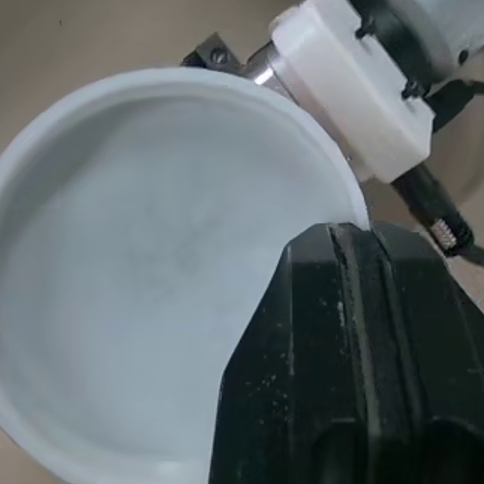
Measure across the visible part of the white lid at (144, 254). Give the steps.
True size: about 6.5 cm
Endpoints: (27, 451), (248, 82)
Size in the image = sqrt((248 - 27)^2 + (451 - 82)^2) = 430 px
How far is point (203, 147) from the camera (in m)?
0.100
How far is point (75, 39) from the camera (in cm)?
22.8
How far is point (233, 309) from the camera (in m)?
0.105
